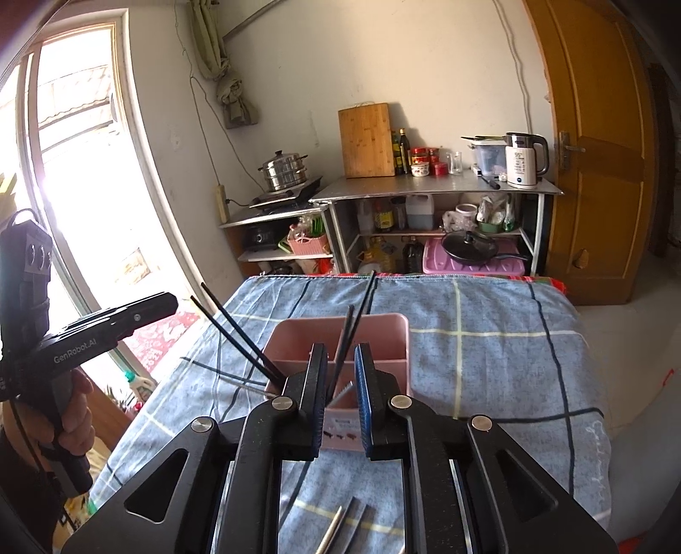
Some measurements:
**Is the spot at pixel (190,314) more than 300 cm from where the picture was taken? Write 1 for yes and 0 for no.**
0

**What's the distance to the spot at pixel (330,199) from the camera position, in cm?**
About 121.2 cm.

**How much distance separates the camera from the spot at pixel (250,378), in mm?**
About 412 mm.

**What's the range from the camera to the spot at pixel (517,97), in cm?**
About 90.4 cm.

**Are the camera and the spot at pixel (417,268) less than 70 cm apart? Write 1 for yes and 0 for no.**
0

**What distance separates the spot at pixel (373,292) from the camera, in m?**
About 0.534 m.

